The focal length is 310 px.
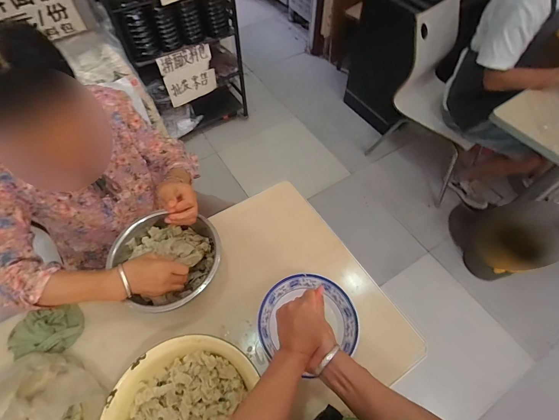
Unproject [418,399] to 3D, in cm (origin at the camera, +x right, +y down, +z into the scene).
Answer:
(80.4, 110.1, 177.2)

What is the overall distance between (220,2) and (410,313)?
1.937m

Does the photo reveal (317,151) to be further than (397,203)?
Yes

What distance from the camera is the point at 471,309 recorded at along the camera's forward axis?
143.6 centimetres

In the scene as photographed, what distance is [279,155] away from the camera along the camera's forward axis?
2062 millimetres

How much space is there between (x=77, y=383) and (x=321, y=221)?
0.608 meters

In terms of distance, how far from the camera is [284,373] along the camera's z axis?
412 mm

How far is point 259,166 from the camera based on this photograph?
200.6 cm

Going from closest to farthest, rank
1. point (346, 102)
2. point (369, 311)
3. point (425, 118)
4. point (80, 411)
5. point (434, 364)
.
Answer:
point (80, 411) → point (369, 311) → point (425, 118) → point (434, 364) → point (346, 102)

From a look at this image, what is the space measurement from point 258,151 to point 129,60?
90.3cm

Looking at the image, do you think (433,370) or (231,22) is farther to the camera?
(433,370)

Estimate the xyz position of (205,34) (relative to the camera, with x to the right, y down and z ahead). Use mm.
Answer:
(-367, -871, 1518)

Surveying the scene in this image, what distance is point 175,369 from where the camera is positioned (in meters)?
0.575

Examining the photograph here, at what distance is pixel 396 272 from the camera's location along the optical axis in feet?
5.827

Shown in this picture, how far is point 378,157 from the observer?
5.975 feet

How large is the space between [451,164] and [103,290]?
61.85 inches

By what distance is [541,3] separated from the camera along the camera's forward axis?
74.4cm

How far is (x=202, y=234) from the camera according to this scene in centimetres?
74.0

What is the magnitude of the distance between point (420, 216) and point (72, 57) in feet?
5.915

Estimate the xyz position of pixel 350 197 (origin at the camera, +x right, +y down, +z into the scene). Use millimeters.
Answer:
(432, -75, 1847)

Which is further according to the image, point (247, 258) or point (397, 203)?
point (397, 203)

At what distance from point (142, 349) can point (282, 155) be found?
1.581m

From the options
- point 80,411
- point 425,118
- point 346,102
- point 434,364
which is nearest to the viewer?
point 80,411
